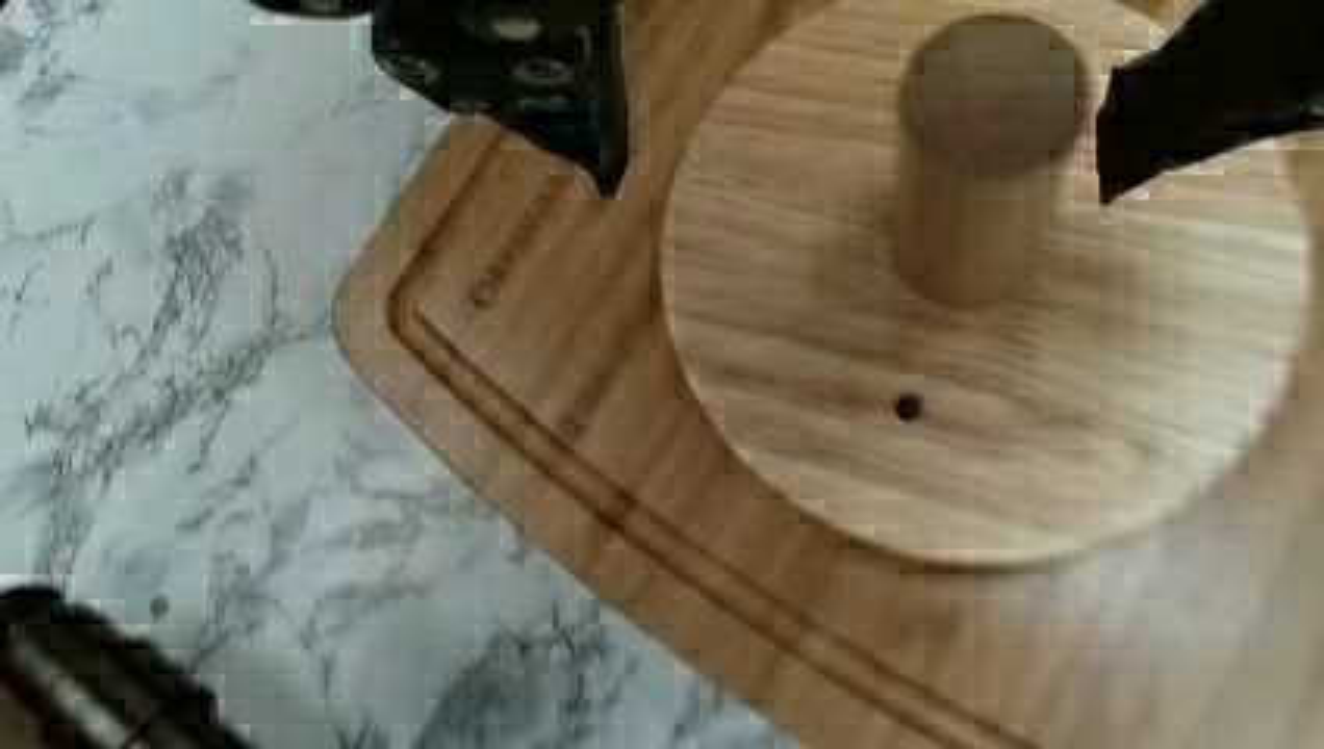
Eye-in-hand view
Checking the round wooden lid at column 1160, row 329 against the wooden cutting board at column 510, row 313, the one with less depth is the round wooden lid.
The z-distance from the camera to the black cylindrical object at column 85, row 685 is 18.5 cm.
